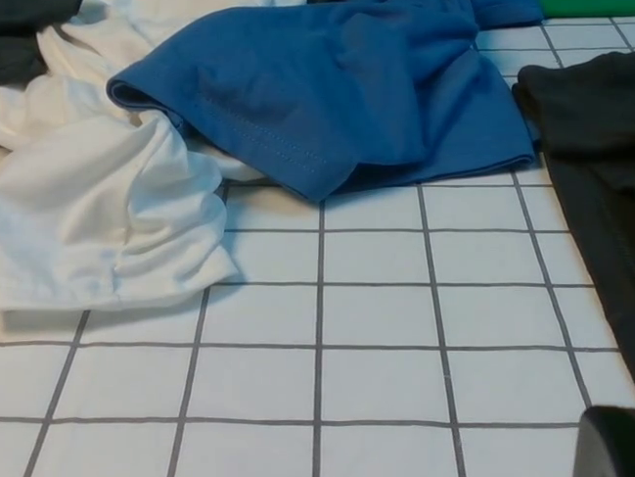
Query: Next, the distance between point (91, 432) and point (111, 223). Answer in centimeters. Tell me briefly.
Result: ~10.6 cm
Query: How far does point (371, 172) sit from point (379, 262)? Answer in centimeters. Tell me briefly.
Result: Estimated: 7.6 cm.
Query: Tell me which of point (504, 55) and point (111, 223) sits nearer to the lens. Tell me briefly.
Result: Point (111, 223).
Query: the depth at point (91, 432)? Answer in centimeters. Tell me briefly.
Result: About 31.5 cm from the camera.
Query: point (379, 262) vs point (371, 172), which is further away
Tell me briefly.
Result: Point (371, 172), I'd say.
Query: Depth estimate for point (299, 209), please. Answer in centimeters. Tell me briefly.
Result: It's roughly 43.3 cm from the lens.
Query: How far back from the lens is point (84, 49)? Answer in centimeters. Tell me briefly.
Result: 48.2 cm.
